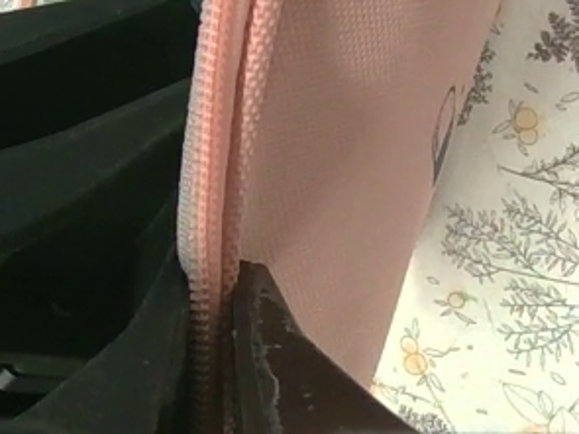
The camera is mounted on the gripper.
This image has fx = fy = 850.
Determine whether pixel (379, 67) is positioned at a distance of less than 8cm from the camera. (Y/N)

N

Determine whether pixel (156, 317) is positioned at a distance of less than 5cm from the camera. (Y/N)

N

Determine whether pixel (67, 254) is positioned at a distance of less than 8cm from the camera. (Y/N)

N

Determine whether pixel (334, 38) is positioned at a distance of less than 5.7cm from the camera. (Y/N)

N

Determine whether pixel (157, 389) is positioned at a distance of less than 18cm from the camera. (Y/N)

Y

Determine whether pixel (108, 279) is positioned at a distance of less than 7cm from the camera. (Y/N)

N

